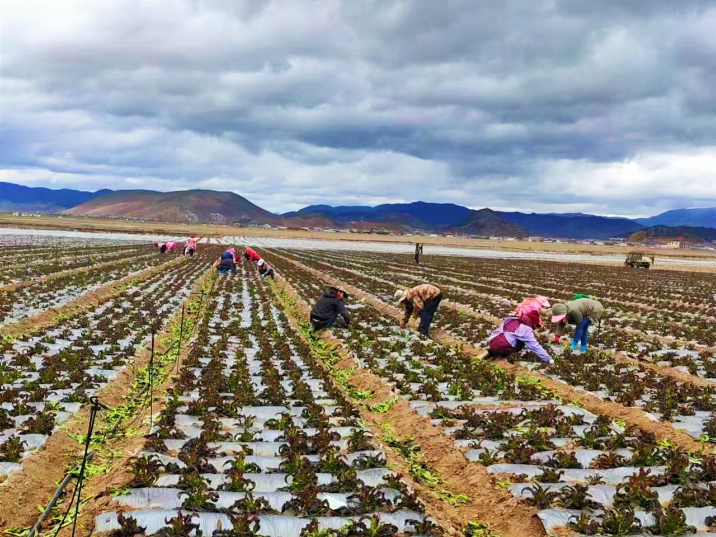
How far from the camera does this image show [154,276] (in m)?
28.4

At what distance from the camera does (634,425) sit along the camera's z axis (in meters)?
7.83

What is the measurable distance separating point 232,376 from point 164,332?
19.5 feet

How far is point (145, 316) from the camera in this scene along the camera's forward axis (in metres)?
16.6

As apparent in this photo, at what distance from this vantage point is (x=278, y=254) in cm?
5544

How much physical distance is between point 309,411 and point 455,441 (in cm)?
215

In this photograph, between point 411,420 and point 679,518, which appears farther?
point 411,420

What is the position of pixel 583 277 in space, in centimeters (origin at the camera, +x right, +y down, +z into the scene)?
(1606, 66, 3888)

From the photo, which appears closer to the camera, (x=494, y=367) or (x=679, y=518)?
(x=679, y=518)

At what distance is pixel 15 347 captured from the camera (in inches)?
457

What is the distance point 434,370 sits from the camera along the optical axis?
1107 cm

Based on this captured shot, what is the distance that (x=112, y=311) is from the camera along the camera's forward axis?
16703mm

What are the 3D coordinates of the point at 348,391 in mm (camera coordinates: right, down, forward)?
(-184, 2310, 10281)

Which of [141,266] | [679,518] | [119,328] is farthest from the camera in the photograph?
[141,266]

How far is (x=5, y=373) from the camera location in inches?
371

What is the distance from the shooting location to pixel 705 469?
6137mm

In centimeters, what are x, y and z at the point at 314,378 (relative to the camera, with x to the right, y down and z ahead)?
(-84, 212, 1049)

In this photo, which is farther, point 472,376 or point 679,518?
point 472,376

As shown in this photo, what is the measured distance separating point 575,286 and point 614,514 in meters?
28.3

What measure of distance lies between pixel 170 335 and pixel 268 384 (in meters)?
6.24

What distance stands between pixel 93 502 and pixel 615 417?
7.39m

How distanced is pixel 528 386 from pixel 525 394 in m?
0.55

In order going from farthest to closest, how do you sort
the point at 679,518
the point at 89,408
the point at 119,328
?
the point at 119,328 → the point at 89,408 → the point at 679,518
